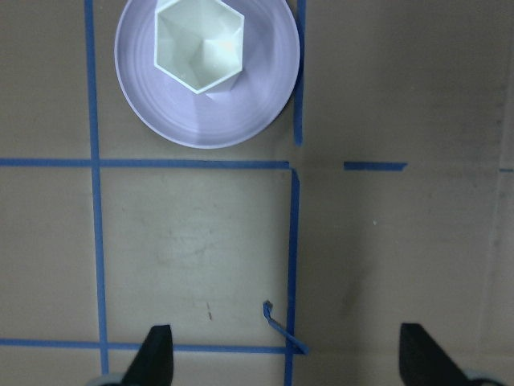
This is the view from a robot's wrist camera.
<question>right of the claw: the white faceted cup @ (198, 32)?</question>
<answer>nope</answer>
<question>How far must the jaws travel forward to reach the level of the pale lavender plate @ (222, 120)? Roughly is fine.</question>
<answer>approx. 27 centimetres</answer>
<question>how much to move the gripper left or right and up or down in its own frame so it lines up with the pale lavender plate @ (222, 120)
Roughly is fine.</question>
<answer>left: 6 centimetres, up: 11 centimetres</answer>
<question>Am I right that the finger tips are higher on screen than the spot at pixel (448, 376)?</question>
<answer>yep</answer>
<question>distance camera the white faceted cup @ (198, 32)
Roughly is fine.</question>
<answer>approx. 41 centimetres</answer>
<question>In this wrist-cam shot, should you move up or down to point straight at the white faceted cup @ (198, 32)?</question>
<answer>up</answer>
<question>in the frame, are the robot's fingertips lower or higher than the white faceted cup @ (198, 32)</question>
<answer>lower</answer>
